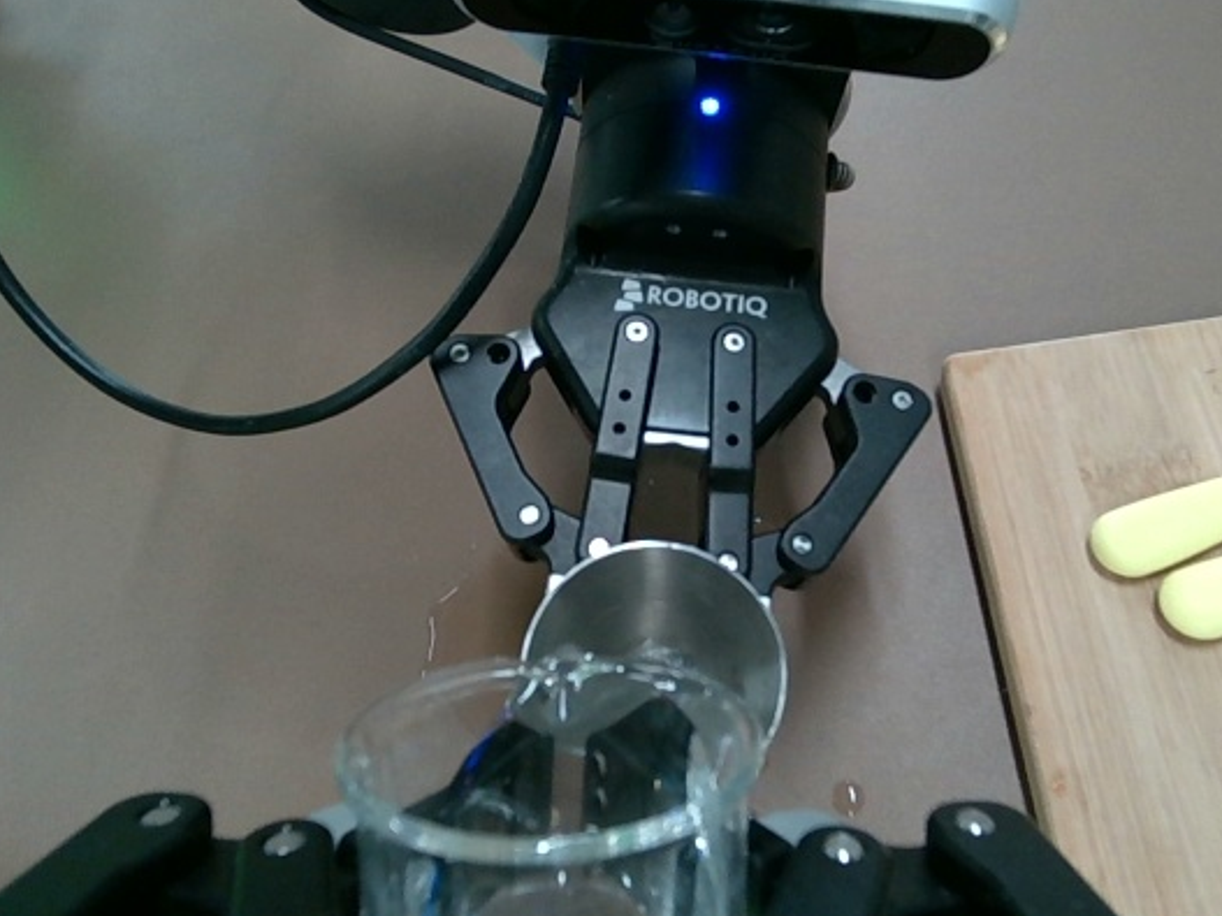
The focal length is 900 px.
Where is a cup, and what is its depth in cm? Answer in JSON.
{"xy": [548, 803], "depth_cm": 13.2}
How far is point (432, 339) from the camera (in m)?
0.247
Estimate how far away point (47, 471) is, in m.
0.414
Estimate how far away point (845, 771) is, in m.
0.286
